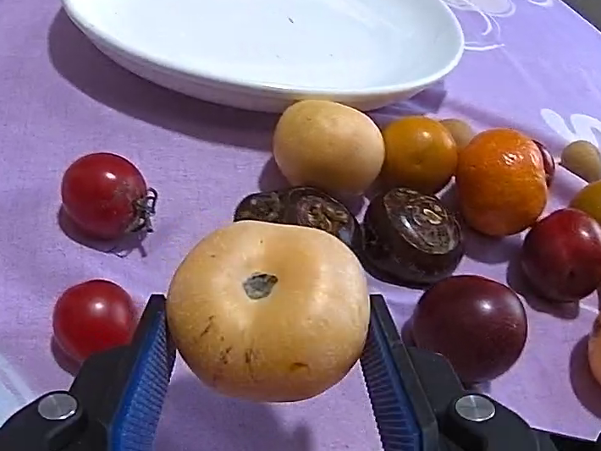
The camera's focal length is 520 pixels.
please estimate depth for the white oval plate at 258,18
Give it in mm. 335 millimetres
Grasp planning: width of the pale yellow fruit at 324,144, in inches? 1.8 inches
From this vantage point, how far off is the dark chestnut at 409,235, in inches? 7.5 inches
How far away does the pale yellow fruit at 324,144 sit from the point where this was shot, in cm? 19.8 centimetres
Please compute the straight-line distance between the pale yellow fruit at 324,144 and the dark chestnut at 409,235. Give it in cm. 4.7 centimetres
